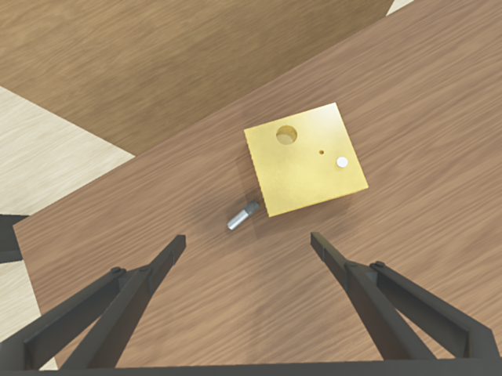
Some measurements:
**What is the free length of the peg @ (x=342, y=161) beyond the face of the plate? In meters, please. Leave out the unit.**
0.006

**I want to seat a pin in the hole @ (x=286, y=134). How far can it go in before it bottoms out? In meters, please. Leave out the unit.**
0.011

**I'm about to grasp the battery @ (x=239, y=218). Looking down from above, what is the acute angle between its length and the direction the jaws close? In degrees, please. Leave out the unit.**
39

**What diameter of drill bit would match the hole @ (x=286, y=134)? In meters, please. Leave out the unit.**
0.027

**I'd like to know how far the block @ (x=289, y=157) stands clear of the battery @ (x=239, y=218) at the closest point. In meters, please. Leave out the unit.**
0.008

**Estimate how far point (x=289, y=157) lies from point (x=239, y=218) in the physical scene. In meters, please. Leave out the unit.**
0.104

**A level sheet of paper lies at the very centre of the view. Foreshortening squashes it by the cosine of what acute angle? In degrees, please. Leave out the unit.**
11

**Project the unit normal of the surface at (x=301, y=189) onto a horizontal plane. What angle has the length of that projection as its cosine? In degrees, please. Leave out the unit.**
90

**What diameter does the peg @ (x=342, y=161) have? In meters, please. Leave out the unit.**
0.012

